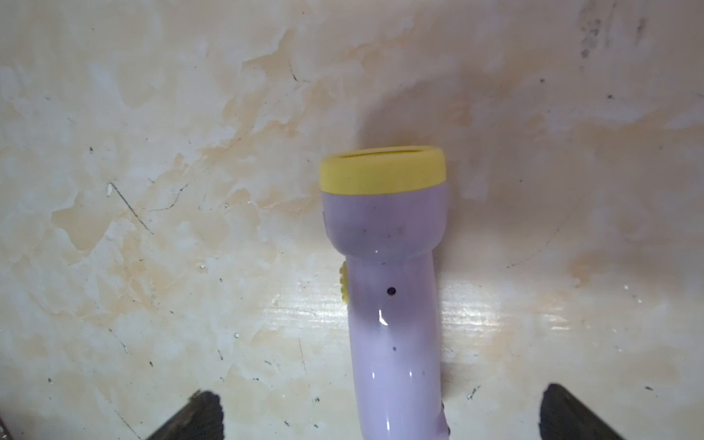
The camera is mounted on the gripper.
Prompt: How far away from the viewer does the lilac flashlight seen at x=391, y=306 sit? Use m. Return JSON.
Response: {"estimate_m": 0.116}

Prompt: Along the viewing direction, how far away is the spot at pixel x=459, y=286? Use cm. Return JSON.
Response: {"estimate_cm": 14.5}

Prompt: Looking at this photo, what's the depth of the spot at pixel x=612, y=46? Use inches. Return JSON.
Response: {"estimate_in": 4.4}

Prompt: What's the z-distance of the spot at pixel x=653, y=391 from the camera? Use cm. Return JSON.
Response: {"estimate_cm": 12.9}

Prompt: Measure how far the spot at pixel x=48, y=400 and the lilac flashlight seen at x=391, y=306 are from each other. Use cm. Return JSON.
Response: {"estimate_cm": 27.1}

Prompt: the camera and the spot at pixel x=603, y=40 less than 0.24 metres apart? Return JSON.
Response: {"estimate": true}

